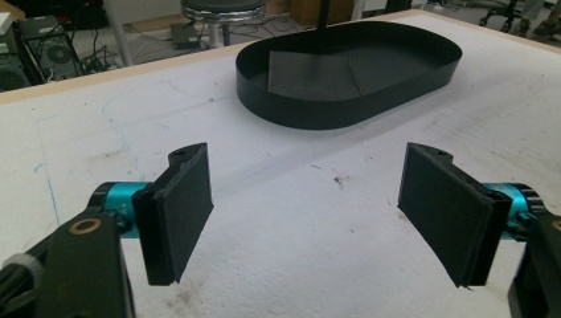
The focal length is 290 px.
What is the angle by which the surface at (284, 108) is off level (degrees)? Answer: 88
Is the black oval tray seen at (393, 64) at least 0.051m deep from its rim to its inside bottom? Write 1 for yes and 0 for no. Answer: 0
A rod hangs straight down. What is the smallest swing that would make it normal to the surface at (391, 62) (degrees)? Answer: 0
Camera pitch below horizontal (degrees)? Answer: 41
